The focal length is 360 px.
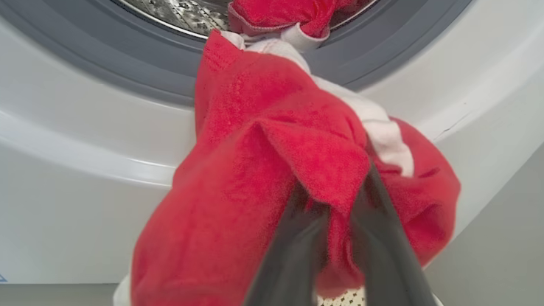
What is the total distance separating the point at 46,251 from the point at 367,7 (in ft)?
1.26

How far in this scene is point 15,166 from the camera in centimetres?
30.1

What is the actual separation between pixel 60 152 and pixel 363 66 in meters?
0.24

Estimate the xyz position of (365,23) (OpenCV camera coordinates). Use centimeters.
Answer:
(7.4, -10.4, 27.5)

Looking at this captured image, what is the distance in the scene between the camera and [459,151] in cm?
30.4

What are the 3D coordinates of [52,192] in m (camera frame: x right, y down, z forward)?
(-0.175, 0.031, 0.326)

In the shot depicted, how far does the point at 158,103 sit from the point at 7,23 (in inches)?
3.83

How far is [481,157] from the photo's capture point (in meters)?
0.31

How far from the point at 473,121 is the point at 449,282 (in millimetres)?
362

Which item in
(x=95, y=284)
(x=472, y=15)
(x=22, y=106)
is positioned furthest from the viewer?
(x=95, y=284)

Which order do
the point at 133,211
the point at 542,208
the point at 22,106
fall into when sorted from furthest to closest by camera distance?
the point at 542,208 → the point at 133,211 → the point at 22,106

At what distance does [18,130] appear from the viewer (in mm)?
285

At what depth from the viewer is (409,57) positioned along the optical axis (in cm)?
25.0

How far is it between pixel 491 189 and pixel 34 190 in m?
0.42

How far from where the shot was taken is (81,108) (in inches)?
11.13

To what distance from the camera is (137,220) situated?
1.191 feet

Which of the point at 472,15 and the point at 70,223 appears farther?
the point at 70,223

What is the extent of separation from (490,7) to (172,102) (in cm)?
23.8

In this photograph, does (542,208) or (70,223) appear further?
(542,208)

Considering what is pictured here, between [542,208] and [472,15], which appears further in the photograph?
[542,208]

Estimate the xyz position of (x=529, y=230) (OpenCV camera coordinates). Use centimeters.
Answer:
(48.6, 15.1, 61.2)

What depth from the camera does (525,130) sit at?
285mm

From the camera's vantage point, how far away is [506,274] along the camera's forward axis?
0.55 metres
